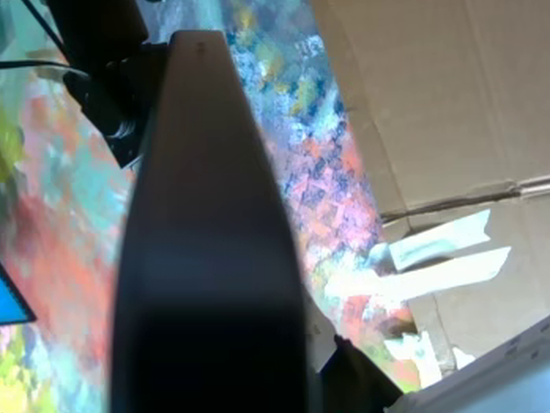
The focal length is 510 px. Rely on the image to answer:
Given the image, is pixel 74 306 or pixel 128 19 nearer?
pixel 128 19

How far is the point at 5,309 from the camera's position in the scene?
140.7 cm

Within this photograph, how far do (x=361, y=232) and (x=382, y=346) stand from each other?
0.793 feet

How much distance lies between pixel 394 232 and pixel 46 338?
1.197 meters

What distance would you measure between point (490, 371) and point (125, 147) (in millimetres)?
265

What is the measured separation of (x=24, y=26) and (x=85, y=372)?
1038 millimetres

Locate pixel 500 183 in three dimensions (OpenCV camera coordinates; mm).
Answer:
(343, -35, 845)

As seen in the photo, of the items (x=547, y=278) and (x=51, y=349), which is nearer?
(x=547, y=278)

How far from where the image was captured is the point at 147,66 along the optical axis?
1.104 ft

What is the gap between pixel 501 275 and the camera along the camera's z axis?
895 millimetres

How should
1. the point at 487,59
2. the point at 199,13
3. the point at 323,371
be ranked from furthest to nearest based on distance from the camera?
1. the point at 199,13
2. the point at 487,59
3. the point at 323,371

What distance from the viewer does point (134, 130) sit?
0.338 m

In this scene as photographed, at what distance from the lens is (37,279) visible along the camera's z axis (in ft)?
4.859

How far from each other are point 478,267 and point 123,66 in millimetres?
748

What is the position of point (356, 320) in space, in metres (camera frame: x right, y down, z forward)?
(0.159, 0.229, 1.054)

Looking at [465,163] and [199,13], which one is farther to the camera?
[199,13]

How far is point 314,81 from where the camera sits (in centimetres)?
92.2

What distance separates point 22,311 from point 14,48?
28.53 inches

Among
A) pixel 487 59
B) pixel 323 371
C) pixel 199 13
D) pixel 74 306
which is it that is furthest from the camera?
pixel 74 306

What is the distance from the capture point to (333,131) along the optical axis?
0.938 metres

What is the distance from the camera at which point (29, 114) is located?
1.253 metres

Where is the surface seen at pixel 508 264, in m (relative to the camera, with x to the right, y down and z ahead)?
(0.372, 0.094, 0.884)

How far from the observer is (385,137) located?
0.897 meters
